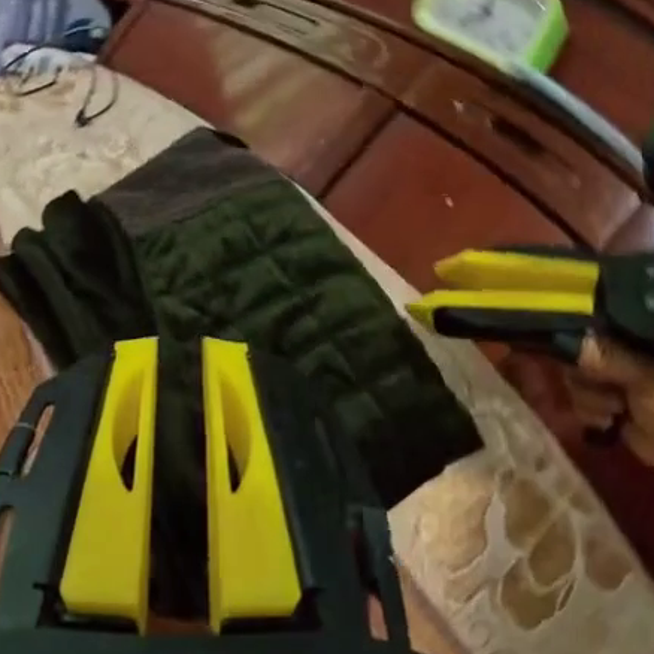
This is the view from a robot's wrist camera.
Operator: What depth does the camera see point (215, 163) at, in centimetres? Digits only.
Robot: 42.1
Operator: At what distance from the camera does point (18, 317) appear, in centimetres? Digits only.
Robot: 31.0
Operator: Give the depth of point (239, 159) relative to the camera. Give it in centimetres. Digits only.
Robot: 43.8
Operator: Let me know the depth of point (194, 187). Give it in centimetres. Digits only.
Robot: 39.2
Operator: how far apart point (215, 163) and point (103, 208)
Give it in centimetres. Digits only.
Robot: 13.6
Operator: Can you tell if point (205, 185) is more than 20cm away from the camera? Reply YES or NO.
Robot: YES
